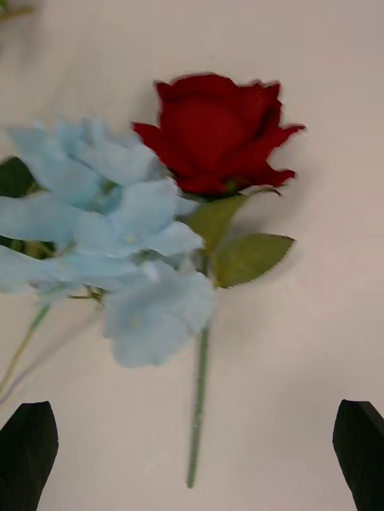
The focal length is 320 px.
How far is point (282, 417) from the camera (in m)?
0.259
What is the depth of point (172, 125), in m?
0.153
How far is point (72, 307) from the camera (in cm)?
25.9
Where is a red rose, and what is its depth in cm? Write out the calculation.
Position in the image: (214, 132)
Edges: (209, 197), (225, 77)
Apparent size = √((225 − 209)² + (197 − 77)²) = 121 px
Real size ≈ 5.9 cm
Distance from the camera = focal length × real size / apparent size = 320 × 5.9 / 121 = 15.6 cm
